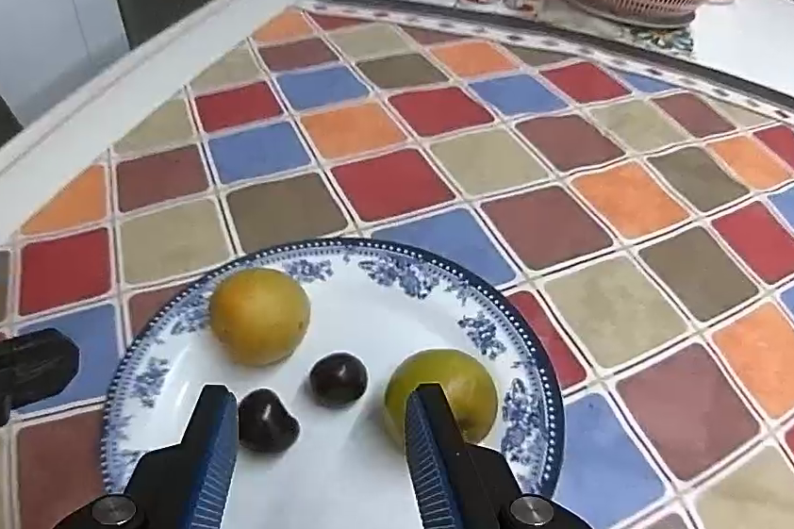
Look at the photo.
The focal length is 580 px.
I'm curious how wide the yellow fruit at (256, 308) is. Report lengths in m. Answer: 0.047 m
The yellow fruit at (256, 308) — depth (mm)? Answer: 270 mm
